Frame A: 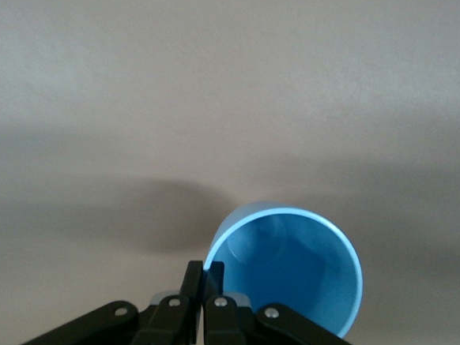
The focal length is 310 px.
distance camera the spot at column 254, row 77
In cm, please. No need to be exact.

Looks like 29 cm.

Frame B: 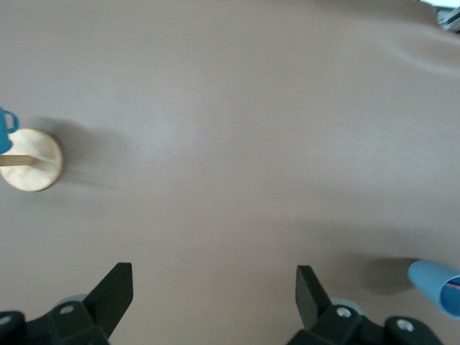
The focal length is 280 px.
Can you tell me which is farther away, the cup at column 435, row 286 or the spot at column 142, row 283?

The spot at column 142, row 283.

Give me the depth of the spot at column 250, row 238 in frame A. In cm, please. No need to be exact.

About 25 cm from the camera.

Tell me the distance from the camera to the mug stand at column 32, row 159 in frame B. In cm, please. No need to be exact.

Its depth is about 57 cm.

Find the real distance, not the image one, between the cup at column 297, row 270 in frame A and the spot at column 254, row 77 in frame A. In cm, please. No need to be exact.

~18 cm

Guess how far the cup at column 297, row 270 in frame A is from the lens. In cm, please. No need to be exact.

Approximately 21 cm.

